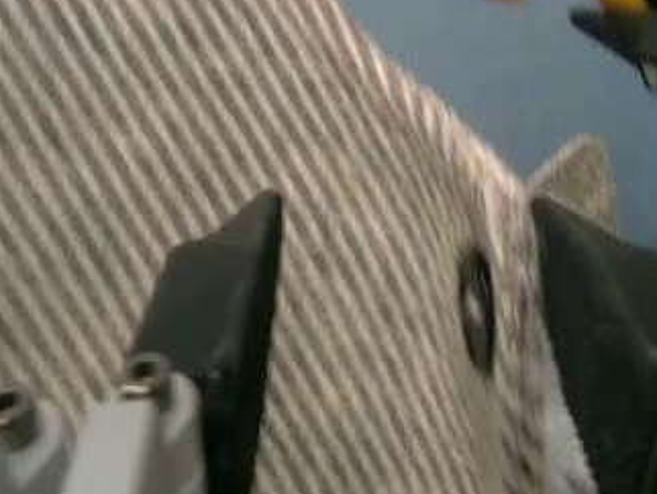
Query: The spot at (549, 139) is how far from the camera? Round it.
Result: From where the picture was taken, the spot at (549, 139) is about 66 centimetres away.
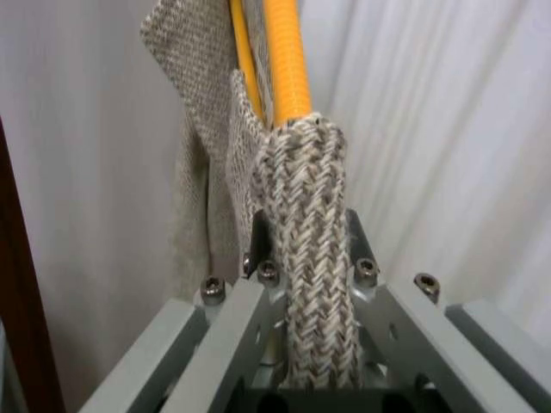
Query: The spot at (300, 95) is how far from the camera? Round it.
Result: From where the picture was taken, the spot at (300, 95) is about 12 centimetres away.
